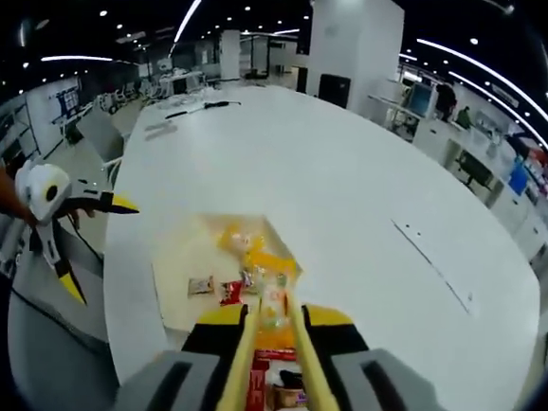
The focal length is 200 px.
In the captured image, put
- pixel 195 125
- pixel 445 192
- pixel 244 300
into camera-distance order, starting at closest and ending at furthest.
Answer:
1. pixel 244 300
2. pixel 445 192
3. pixel 195 125

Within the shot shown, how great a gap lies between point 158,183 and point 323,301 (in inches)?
17.91

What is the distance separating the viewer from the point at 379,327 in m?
0.219

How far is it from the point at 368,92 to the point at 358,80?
25.3cm

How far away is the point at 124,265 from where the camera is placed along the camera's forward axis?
0.270 metres

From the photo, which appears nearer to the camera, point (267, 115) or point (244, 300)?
point (244, 300)

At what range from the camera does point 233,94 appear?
1253 millimetres

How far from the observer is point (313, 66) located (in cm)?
255.2

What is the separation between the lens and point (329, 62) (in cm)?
229.0

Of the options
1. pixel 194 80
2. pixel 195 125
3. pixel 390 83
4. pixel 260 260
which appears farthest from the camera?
pixel 194 80

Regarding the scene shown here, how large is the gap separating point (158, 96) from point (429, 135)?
587.0 cm

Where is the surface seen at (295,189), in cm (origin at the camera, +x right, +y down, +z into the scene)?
(4.7, -3.5, 44.0)

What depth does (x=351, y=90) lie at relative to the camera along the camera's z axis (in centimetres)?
223.2

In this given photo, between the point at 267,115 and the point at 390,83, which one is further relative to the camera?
the point at 390,83

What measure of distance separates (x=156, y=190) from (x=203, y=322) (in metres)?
0.437

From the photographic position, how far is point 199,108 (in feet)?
3.082

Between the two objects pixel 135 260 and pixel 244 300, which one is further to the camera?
pixel 135 260

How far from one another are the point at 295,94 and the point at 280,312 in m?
1.507

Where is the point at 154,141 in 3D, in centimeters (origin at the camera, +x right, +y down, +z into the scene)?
(-46.3, -25.5, 64.4)

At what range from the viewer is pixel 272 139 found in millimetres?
639

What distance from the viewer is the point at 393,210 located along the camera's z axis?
1.342 ft

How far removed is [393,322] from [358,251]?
14.1 centimetres

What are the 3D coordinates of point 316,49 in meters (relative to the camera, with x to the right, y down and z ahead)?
(0.635, -2.442, 2.346)
